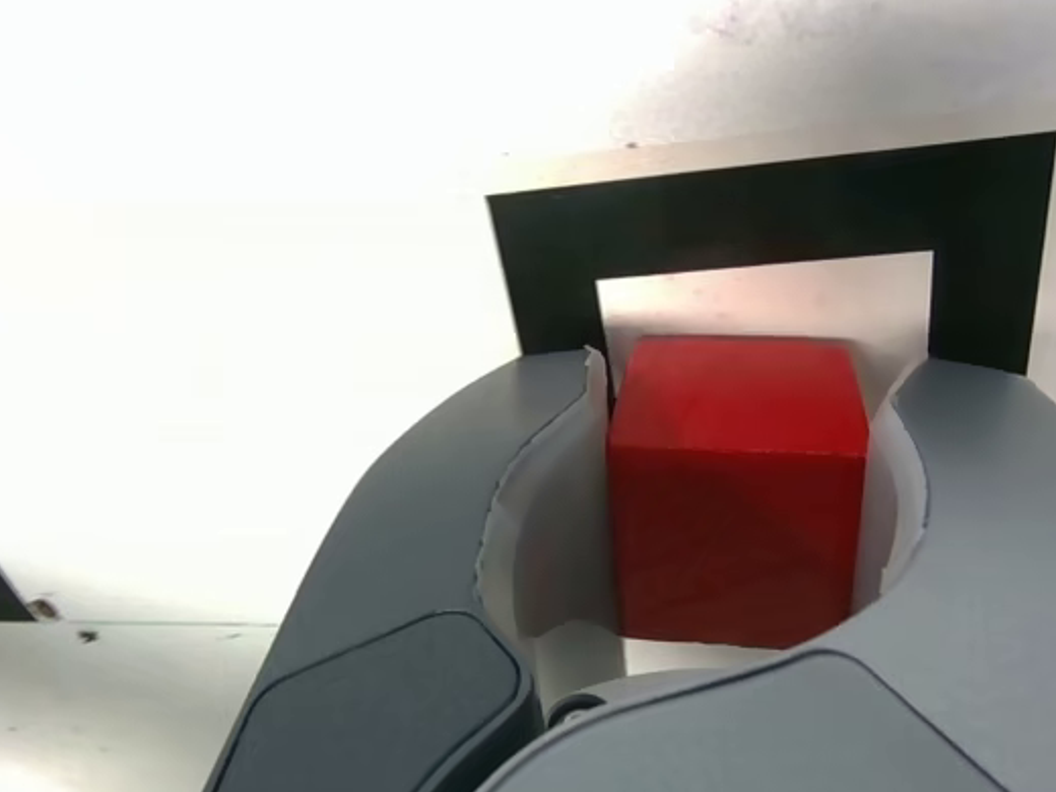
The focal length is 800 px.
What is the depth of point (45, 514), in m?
0.211
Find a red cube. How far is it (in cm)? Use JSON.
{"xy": [738, 435], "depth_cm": 11.9}
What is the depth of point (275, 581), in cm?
21.1
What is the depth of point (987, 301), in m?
0.142
